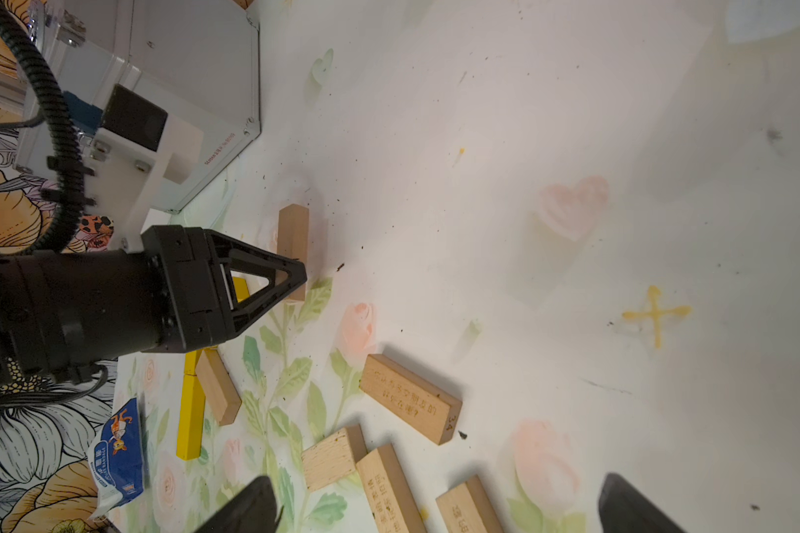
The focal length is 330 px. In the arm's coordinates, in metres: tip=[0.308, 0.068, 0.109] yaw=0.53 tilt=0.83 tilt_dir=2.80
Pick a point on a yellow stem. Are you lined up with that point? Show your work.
Yellow stem: at (189, 434)
Spot straight below the gripper: (549, 421)
Offset right in the image ≈ -0.426 m
Offset up in the image ≈ -0.062 m
Image right, in the arm's axes = (cos(yaw), sin(yaw)) = (cos(0.53), sin(0.53)) = (0.863, 0.506)
Image up, in the arm's axes = (-sin(yaw), cos(yaw)) = (-0.506, 0.863)
Move = offset right · image right + offset up · image up = -0.426 · (0.863, 0.506) + (-0.062) · (-0.506, 0.863) = (-0.336, -0.269) m
New position = tip + move = (0.308, 0.068) + (-0.336, -0.269) = (-0.028, -0.201) m
Length of the move = √((-0.336)² + (-0.269)²) = 0.430 m
Lined up (within 0.02 m)? 0.430 ≥ 0.02, so no
